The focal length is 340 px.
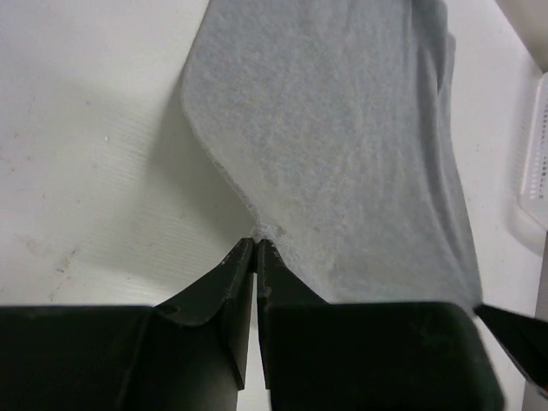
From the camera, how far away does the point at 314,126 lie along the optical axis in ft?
1.080

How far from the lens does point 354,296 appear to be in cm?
35.9

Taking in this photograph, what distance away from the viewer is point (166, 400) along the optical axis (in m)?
0.041

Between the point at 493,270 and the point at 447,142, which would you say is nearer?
the point at 447,142

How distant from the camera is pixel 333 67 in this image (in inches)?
13.46

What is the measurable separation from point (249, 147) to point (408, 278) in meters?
0.264

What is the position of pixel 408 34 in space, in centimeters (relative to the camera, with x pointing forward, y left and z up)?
(41.5, -16.4, 20.9)

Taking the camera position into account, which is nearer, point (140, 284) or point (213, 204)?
point (140, 284)

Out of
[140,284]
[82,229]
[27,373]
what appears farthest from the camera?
[140,284]

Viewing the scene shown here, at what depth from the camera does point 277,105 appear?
30.5 cm

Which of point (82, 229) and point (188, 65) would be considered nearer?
point (82, 229)

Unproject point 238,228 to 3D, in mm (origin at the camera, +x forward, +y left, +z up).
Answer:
(286, 30, -19)

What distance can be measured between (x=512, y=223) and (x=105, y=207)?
0.658 metres

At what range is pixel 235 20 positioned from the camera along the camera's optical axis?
282 mm

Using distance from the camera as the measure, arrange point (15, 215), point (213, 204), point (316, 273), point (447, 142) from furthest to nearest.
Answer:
point (447, 142), point (316, 273), point (213, 204), point (15, 215)

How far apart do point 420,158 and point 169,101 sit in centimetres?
31.9

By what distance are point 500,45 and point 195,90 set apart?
0.558m

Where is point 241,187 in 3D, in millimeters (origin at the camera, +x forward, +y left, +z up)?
(285, 28, 15)

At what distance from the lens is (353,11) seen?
35.9 cm

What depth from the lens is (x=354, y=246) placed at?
35.8 centimetres

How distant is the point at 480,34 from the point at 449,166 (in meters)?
0.228

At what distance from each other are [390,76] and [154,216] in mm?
312

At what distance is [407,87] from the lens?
16.33 inches
